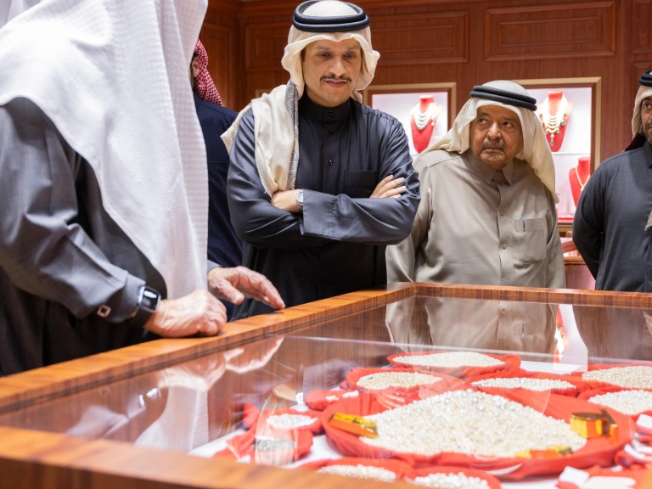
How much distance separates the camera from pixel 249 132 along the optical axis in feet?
8.84

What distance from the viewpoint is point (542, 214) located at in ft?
10.6

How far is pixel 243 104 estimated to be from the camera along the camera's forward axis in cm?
740

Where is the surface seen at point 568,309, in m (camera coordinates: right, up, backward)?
(0.59, -0.16, -2.21)

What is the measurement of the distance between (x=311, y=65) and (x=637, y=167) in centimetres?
158

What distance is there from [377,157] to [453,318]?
0.81 meters

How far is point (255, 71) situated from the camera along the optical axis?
7320 millimetres

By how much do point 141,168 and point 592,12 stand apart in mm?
5245

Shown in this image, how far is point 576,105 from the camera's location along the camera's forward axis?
6353mm

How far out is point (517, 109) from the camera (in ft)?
10.6

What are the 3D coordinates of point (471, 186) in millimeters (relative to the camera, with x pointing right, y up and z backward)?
(528, 211, -3268)

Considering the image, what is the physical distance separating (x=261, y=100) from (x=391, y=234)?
66 centimetres

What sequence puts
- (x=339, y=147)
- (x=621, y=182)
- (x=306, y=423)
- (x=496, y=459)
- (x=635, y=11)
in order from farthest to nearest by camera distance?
1. (x=635, y=11)
2. (x=621, y=182)
3. (x=339, y=147)
4. (x=306, y=423)
5. (x=496, y=459)

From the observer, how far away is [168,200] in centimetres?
171

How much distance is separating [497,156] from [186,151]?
1.69 metres

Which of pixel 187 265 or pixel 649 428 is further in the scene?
pixel 187 265

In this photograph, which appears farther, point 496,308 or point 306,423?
point 496,308

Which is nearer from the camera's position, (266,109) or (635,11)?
(266,109)

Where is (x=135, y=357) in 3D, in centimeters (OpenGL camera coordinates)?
(-29, -17, -139)

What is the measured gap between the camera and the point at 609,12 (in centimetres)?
617

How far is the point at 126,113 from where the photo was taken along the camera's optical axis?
170 centimetres

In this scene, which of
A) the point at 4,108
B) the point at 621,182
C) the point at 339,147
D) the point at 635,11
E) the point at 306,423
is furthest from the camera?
the point at 635,11

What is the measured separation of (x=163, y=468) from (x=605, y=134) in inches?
231
